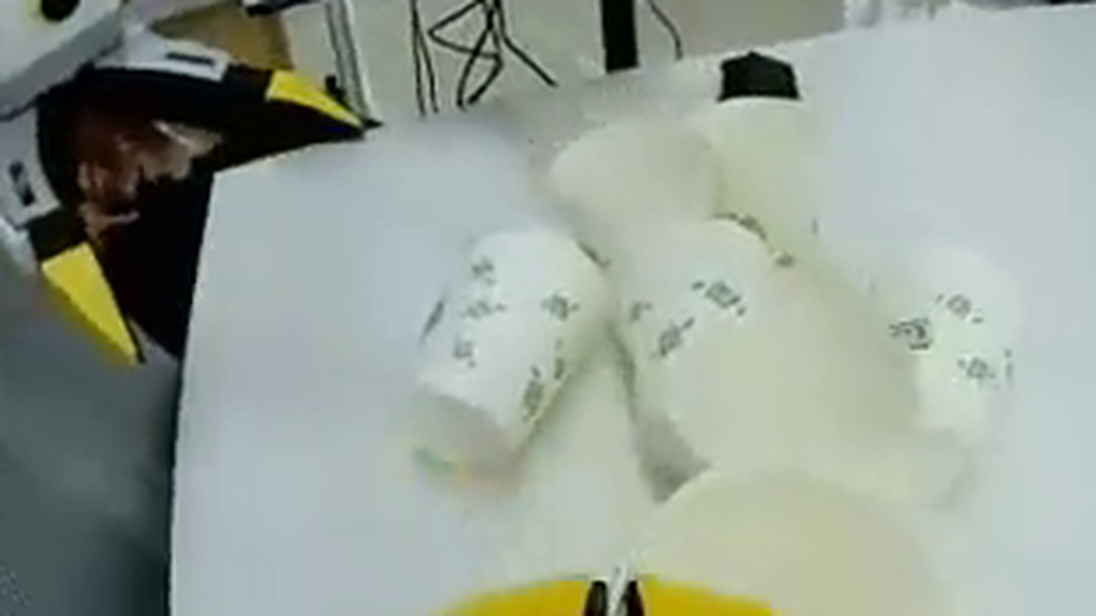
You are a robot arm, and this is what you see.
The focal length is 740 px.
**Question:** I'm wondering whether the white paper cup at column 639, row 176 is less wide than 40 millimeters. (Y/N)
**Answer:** N

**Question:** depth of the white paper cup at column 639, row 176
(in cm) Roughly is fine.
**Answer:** 32 centimeters

